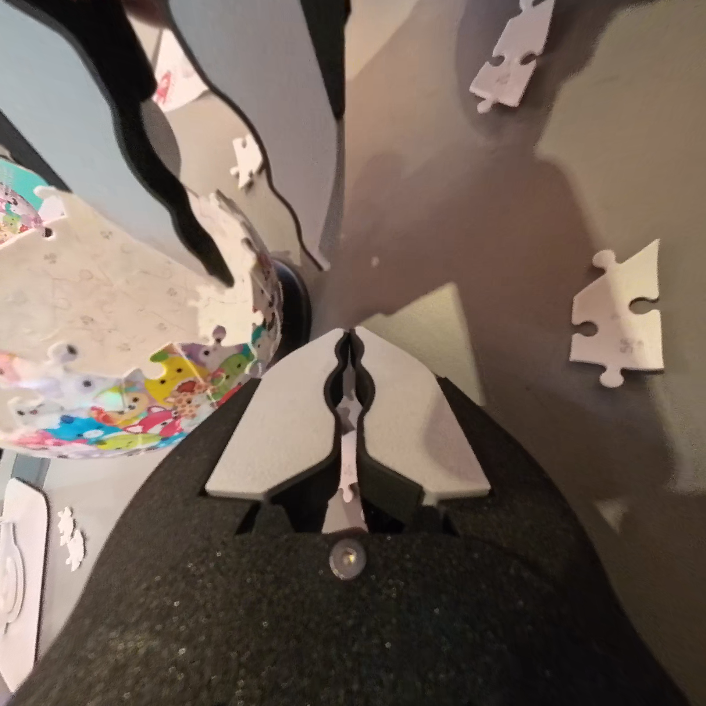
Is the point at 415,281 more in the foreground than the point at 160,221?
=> No.
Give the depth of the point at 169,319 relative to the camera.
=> Roughly 177 mm.
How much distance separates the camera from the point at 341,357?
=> Roughly 112 mm.
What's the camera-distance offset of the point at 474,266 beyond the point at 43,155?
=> Roughly 47 mm.
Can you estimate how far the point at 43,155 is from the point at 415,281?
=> Roughly 127 mm.
